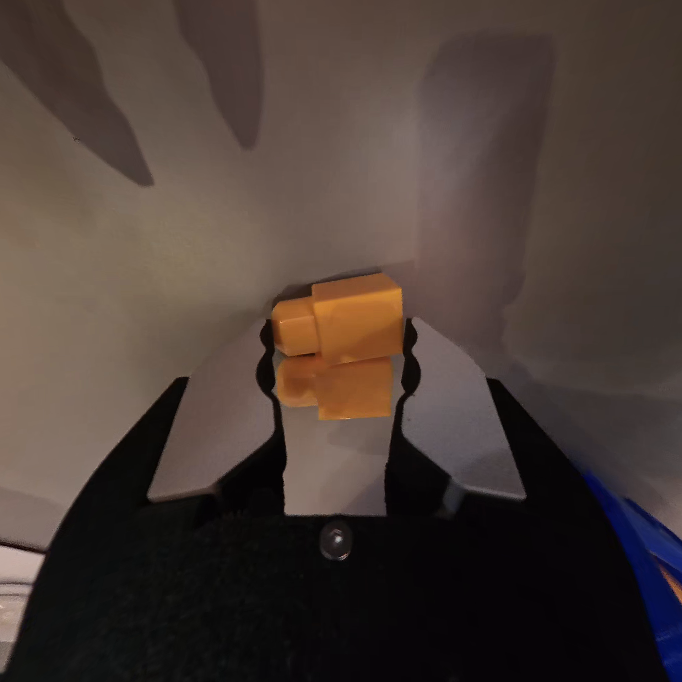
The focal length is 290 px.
How far does the spot at 554,136 lie from the point of view of this shot? Round it. Answer: 0.13 metres.
Can you tell me which is farther away, the spot at 53,297 or the spot at 250,46? Answer: The spot at 53,297 is further.
For this image, determine the depth of the spot at 113,210. Round it. Answer: Depth: 0.12 metres.
So how far away from us is the spot at 247,164 in this picture? Round it. Answer: It's about 0.12 metres away.
Depth to the spot at 38,21, please. Round it. Answer: Somewhere near 0.10 metres.
